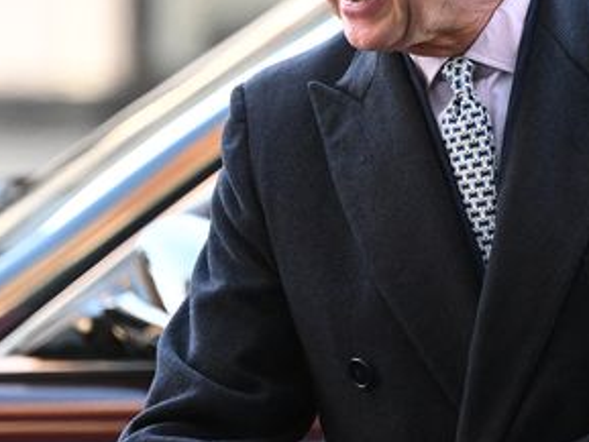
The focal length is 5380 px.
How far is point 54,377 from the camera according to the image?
7.04 m

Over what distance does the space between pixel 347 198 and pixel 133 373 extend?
1.38m

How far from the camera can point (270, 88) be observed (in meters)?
5.89

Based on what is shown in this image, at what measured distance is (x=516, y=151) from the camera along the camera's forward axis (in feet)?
18.0

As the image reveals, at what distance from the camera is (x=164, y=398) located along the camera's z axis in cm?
593

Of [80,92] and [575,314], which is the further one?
[80,92]

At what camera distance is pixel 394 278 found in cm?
551

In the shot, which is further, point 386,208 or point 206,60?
point 206,60

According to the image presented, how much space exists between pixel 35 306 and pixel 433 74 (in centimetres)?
155

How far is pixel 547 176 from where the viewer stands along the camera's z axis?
5.43m

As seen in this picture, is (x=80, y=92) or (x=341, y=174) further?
(x=80, y=92)

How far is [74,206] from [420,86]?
1686 millimetres

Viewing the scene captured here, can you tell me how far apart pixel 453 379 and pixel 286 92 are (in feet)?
1.69

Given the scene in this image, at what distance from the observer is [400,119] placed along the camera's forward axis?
5.63m

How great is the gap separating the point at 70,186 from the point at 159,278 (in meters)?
0.84

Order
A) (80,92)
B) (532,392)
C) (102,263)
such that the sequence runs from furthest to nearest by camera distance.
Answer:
(80,92)
(102,263)
(532,392)

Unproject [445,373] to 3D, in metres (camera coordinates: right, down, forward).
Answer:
(0.15, 0.16, 5.48)

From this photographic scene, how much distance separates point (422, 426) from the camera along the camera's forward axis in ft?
18.1

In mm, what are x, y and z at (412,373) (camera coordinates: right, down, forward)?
(121, 157, 5509)

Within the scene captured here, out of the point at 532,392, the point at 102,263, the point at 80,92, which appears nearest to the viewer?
the point at 532,392

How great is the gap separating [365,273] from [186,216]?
1.44 m

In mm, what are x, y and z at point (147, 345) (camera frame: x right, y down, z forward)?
(-190, 161, 6974)

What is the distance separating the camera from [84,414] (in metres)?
6.95
